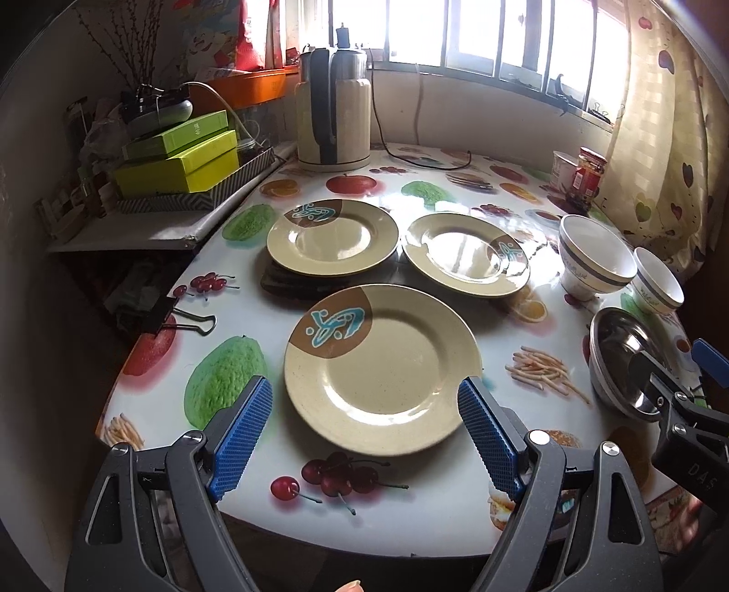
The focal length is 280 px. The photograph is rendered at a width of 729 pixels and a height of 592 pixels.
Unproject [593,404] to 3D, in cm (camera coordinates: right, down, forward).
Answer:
(20.9, 8.9, 17.7)

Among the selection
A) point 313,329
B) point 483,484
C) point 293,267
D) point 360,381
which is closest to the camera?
point 483,484

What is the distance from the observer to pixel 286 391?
198 millimetres

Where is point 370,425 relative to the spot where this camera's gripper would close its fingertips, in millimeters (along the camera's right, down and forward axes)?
(5, 46, 46)

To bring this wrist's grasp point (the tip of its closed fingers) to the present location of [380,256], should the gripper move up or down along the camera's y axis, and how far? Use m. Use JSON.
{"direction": "up", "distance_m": 0.084}

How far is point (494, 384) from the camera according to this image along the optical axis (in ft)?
0.66

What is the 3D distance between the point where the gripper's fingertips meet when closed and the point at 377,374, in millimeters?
78

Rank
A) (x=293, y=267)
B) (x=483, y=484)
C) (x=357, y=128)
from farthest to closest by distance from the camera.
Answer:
1. (x=357, y=128)
2. (x=293, y=267)
3. (x=483, y=484)

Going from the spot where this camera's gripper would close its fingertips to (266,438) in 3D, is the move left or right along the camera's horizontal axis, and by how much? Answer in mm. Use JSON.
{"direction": "left", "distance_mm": 67}

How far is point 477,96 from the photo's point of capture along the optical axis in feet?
1.68

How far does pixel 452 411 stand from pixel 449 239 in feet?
0.68

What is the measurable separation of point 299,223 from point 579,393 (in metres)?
0.35

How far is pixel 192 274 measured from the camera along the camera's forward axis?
11.24 inches

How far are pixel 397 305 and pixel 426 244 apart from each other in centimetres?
9.7

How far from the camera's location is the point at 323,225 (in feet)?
1.08

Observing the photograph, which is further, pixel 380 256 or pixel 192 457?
pixel 380 256

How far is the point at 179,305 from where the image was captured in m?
0.25

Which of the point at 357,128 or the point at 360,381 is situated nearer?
the point at 360,381

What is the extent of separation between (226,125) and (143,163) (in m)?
0.18

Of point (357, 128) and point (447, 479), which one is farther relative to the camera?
point (357, 128)

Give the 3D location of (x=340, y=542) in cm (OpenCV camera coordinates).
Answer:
(-1.4, 14.4, 12.6)

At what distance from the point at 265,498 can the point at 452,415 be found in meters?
0.14

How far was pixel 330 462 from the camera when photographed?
0.16m

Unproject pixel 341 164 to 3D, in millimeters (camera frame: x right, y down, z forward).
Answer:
(-39, -257, 462)

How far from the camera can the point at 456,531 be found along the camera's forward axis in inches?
5.03

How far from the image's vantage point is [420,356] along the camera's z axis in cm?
21.6

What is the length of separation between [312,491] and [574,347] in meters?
0.27
